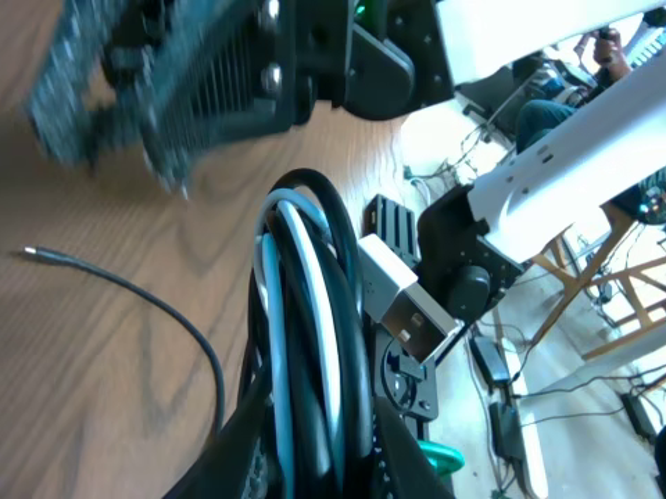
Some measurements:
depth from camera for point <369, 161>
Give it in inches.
27

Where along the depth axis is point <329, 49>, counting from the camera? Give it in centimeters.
17

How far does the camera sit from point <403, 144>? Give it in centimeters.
78

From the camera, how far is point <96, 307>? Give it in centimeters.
34

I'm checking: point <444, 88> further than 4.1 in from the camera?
yes

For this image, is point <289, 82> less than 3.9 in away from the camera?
no

